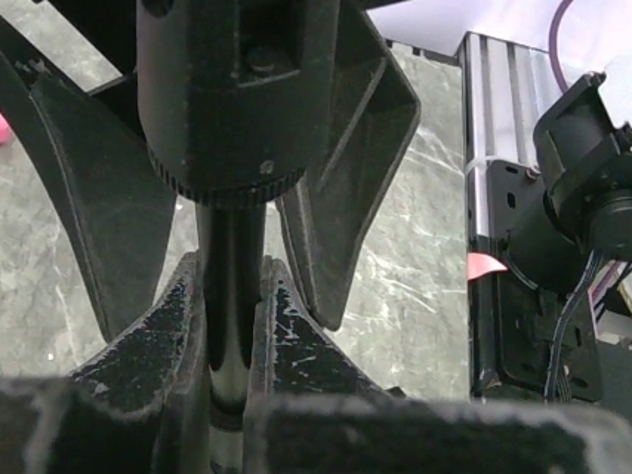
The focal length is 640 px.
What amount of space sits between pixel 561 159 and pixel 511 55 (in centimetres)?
31.1

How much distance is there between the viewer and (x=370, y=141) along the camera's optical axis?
197mm

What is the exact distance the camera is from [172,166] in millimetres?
100

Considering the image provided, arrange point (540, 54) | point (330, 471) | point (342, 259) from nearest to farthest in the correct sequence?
point (330, 471) → point (342, 259) → point (540, 54)

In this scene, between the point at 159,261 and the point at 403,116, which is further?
the point at 159,261

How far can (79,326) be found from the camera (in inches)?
14.72

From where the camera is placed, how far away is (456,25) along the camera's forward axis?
0.67 meters

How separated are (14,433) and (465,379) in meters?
0.41

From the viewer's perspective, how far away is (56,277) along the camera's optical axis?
38.8 cm

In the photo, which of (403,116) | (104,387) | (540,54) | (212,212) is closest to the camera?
(104,387)

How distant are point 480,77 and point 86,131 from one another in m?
0.49

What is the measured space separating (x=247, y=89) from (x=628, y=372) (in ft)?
1.43

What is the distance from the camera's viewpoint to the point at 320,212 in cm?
17.0

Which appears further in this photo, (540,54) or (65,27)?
(540,54)

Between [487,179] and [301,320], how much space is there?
0.45m

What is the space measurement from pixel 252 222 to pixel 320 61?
32 millimetres

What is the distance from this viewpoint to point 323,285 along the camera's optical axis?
16.7 centimetres

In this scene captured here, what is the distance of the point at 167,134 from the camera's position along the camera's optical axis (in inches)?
3.83

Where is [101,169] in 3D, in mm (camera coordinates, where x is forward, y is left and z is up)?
(212, 73, 23)

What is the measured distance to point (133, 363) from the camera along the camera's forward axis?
83 mm

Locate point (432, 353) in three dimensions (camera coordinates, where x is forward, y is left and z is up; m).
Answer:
(0.426, -0.075, -0.075)

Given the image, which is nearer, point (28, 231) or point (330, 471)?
point (330, 471)

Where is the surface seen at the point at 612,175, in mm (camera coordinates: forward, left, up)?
(366, -164, 35)
